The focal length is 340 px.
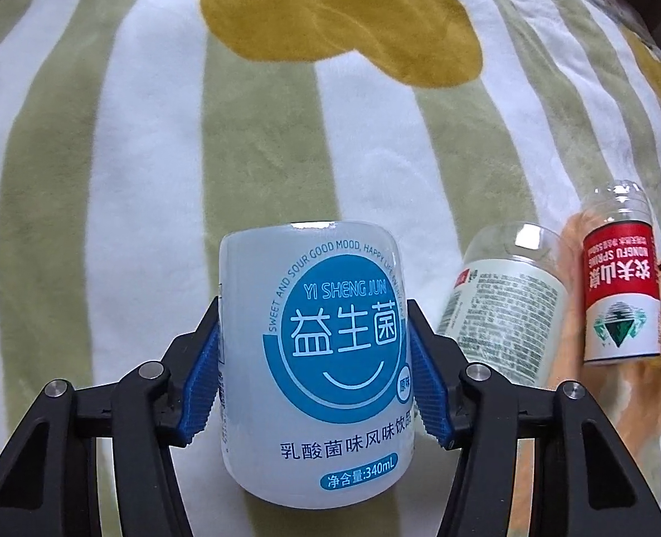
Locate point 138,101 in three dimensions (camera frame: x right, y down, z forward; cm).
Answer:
(-11.4, -9.5, 16.2)

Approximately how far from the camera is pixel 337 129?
0.625ft

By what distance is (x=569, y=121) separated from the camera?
0.24m

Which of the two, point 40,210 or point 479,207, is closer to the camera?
point 40,210

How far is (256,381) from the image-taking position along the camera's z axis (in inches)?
3.04

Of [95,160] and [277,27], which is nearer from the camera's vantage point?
[95,160]

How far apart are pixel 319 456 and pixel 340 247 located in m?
0.05

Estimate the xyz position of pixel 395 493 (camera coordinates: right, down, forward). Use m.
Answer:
(0.034, 0.119, 0.149)

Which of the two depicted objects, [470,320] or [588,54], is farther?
[588,54]

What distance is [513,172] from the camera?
0.695 feet

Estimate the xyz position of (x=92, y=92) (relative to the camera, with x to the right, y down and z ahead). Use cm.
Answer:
(-14.8, -10.3, 15.4)

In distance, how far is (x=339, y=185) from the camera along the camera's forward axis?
0.604ft

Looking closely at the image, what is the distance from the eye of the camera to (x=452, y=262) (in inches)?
7.38

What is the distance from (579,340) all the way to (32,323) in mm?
337

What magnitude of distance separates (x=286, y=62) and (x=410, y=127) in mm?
91

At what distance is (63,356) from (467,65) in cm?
34.1

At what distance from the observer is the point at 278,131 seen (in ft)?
0.60

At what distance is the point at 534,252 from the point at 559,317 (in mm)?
33

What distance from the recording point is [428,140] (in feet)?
0.66

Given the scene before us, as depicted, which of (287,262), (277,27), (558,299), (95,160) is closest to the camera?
(287,262)

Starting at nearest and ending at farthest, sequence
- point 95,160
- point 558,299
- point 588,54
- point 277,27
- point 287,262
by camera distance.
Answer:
point 287,262 < point 558,299 < point 95,160 < point 277,27 < point 588,54

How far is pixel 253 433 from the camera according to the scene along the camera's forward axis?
0.08 m

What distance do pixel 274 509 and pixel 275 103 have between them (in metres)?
0.22
